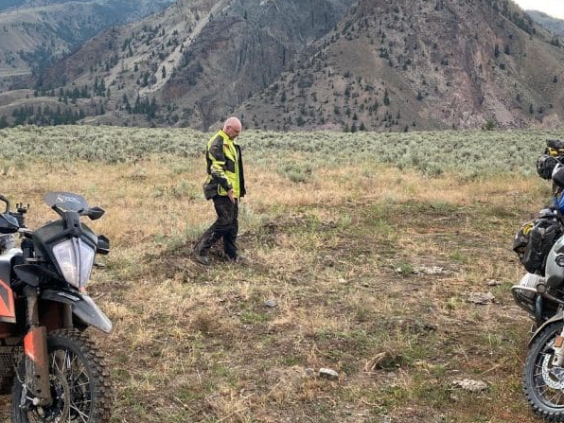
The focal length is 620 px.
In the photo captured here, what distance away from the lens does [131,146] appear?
26.9 m

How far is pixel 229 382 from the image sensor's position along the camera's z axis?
533cm

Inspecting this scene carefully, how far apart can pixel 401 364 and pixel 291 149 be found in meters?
23.5

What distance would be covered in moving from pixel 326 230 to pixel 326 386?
6125 mm

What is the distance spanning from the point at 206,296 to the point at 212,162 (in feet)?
7.24

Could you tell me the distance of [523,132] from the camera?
48.2 meters

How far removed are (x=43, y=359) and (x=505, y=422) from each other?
133 inches

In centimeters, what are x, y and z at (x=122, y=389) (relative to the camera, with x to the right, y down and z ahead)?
(-134, 149, 513)

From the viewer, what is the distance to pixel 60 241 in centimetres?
368

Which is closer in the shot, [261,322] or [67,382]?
[67,382]

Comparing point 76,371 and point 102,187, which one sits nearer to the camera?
point 76,371

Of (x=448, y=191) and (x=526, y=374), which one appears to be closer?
(x=526, y=374)

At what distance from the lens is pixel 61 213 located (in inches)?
148

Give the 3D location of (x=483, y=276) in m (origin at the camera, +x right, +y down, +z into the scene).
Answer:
(2.73, 0.89, 8.73)

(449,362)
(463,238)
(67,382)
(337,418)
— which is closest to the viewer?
(67,382)

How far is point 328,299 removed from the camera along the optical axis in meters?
7.68

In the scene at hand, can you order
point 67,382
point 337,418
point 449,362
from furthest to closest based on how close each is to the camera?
point 449,362 > point 337,418 > point 67,382

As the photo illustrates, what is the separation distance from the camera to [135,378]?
17.6 ft

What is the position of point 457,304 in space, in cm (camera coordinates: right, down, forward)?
(207, 110, 757)

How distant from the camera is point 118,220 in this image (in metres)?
11.7

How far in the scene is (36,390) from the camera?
12.4ft

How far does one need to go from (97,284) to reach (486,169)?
15.4 meters

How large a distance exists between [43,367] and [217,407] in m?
1.58
